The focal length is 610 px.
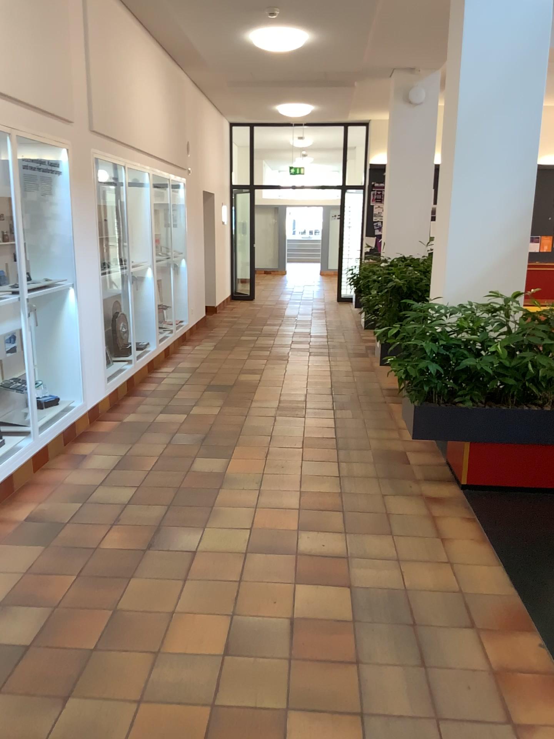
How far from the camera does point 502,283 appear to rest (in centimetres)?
447

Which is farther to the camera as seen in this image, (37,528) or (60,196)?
(60,196)

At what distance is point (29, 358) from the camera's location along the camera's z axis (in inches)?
163

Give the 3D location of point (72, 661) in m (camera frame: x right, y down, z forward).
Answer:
(-0.76, 1.12, 2.29)

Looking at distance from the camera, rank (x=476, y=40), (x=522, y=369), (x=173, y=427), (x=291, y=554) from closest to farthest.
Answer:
(x=291, y=554), (x=522, y=369), (x=476, y=40), (x=173, y=427)

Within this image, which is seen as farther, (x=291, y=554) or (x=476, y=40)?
(x=476, y=40)

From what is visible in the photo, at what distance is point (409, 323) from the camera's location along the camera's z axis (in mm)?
3953

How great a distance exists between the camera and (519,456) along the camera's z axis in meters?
3.69

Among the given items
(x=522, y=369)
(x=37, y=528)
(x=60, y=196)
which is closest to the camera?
(x=37, y=528)

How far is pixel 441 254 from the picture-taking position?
452cm

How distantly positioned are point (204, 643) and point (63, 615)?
2.08 ft

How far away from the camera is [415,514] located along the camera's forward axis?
137 inches

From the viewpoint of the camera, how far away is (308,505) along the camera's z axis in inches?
140

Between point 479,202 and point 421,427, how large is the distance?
1.76 meters

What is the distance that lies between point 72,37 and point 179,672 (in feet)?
13.8

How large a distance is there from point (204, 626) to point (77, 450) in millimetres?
2222

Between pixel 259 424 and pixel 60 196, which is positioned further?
pixel 259 424

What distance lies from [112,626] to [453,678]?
1336 mm

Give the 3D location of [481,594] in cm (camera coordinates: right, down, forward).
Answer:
(92, 104, 272)

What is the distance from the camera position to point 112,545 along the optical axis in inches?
122

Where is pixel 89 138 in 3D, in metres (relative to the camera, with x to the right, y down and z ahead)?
(-1.46, -1.74, 4.79)

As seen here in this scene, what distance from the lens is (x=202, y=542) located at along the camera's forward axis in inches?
124

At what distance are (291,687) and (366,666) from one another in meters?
0.30
